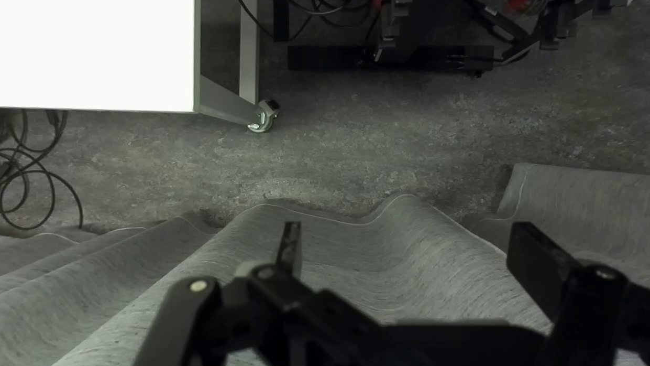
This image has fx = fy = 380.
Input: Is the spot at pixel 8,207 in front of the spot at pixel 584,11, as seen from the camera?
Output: Nope
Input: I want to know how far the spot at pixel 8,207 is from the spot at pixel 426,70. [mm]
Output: approx 1485 mm
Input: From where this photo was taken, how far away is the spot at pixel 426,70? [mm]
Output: Somewhere near 1186 mm.
